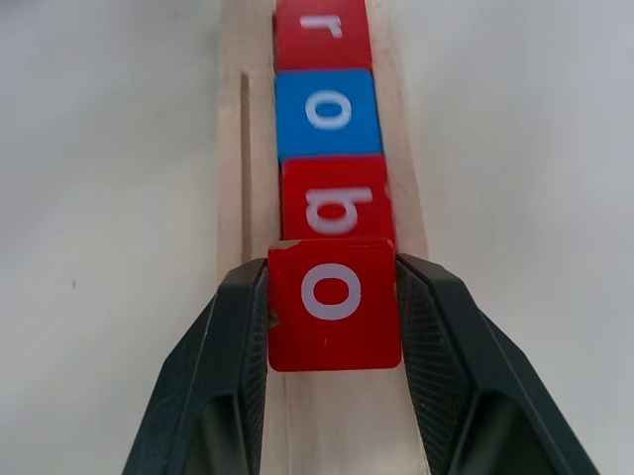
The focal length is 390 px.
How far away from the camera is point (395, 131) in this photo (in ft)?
0.41

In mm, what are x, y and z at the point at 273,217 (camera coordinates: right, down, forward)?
(-11, -6, 115)

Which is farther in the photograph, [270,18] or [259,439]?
[270,18]

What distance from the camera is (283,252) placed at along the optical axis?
94 mm

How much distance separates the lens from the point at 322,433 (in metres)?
0.10

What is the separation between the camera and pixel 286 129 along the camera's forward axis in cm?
11.5

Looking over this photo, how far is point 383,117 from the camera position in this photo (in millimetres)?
126

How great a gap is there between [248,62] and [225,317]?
0.09 metres

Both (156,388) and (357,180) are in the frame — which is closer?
(156,388)

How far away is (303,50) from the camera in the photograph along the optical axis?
12.1 cm

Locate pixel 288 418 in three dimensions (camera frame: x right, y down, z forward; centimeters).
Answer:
(-0.6, 4.8, 10.2)

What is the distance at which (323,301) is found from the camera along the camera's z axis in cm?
9.2

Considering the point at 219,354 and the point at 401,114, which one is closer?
the point at 219,354

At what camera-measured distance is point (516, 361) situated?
62 mm

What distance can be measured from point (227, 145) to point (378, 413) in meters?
0.09

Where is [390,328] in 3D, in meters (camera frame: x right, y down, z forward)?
(0.019, 0.022, 0.093)

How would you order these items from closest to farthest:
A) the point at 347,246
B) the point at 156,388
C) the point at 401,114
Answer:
the point at 156,388
the point at 347,246
the point at 401,114

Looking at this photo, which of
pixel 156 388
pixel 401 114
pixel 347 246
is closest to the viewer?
pixel 156 388

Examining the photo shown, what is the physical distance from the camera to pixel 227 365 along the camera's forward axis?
2.38 inches

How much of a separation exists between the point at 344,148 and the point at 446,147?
0.143 feet

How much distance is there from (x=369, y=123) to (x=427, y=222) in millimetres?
38

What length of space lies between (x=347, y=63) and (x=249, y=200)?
52mm

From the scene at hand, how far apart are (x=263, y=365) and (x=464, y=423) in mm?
38
